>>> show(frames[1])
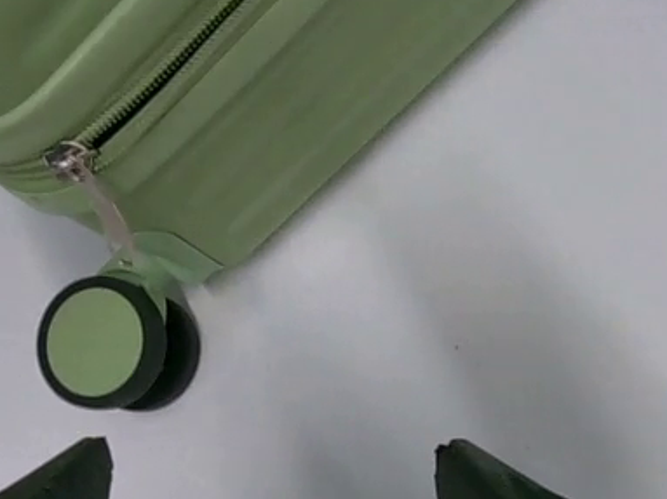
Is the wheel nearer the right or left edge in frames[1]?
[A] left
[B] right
A
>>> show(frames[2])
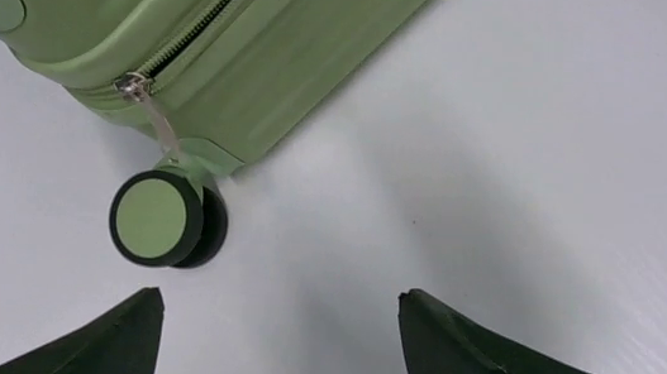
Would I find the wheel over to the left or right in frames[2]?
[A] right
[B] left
B
